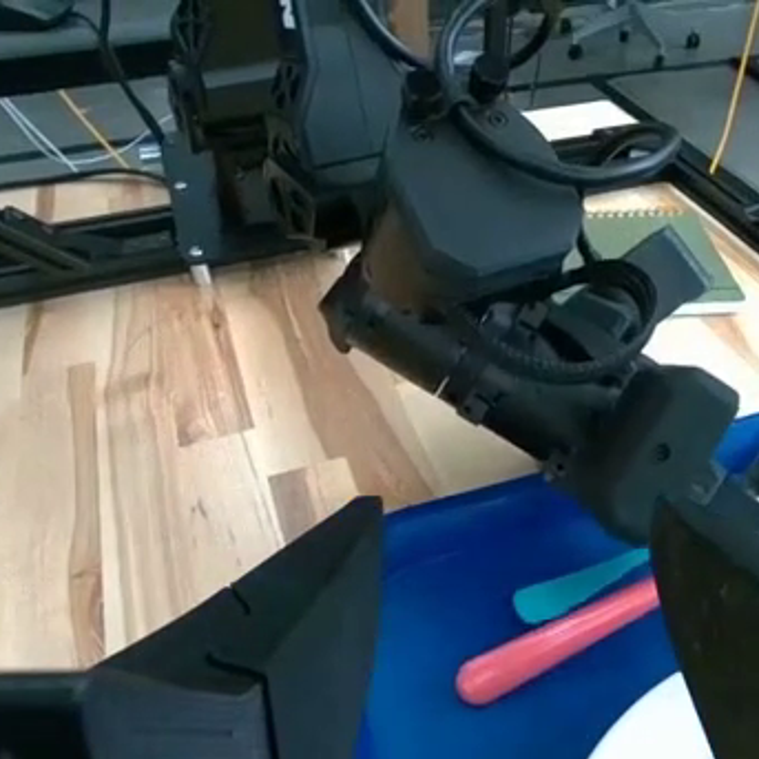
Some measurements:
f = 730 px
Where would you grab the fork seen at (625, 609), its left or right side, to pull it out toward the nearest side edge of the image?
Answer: right
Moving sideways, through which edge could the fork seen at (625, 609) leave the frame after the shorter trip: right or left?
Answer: right
